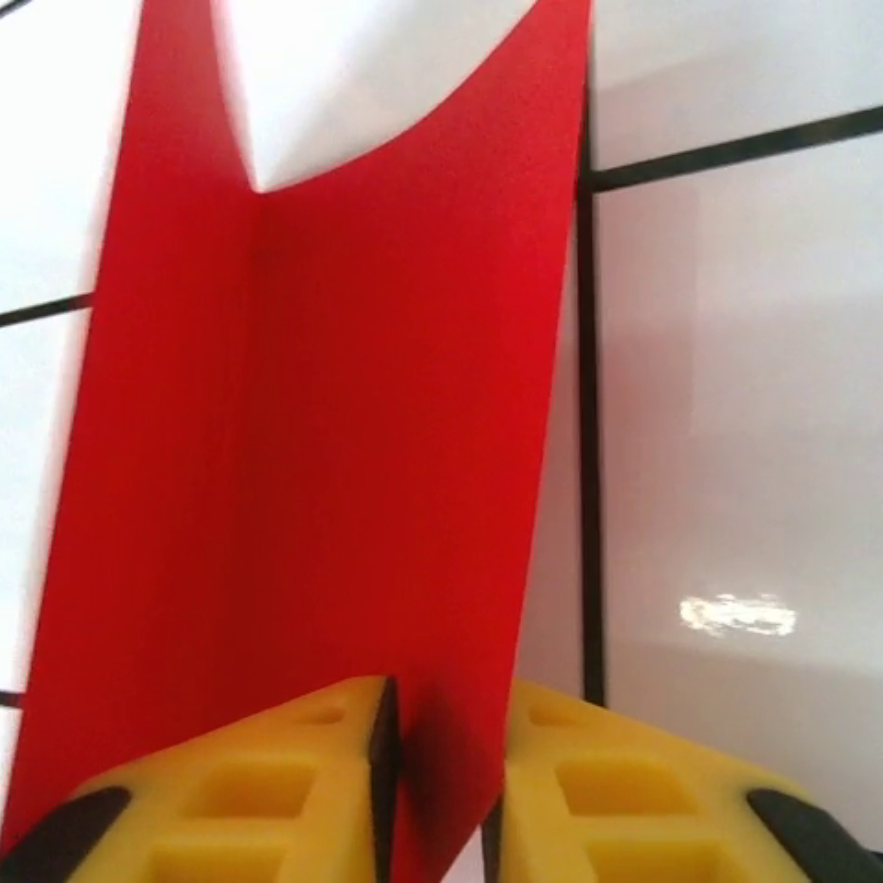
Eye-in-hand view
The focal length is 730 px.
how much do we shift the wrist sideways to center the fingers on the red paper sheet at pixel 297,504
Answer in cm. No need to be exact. left 3
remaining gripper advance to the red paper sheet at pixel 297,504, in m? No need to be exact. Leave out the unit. 0.06
